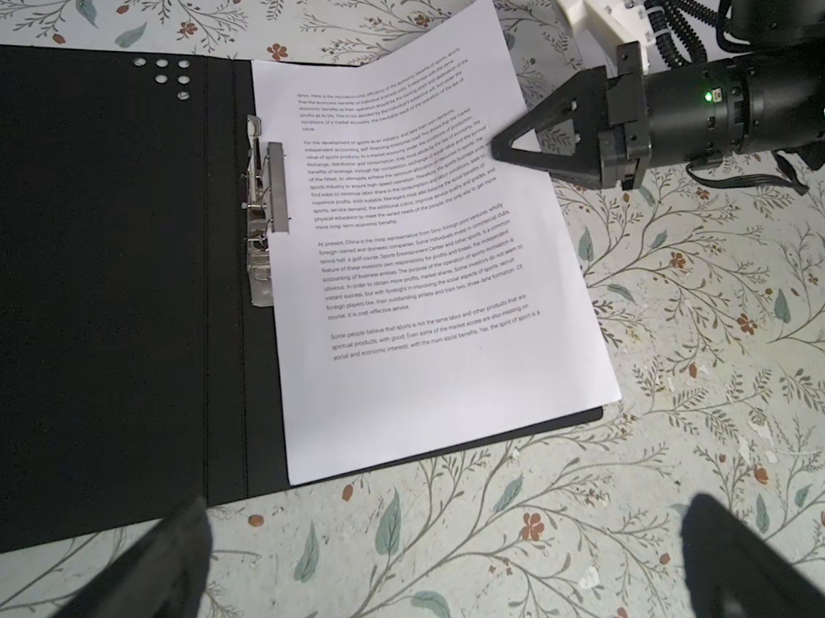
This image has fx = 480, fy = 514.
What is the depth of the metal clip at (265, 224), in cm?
34.5
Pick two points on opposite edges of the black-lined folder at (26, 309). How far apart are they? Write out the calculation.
Real size ~ 30.3 cm
Opposite edges: (26, 47), (26, 546)
Size in the image = 546 - 47 = 499 px
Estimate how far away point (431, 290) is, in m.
0.342
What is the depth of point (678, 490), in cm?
33.0
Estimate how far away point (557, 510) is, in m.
0.303
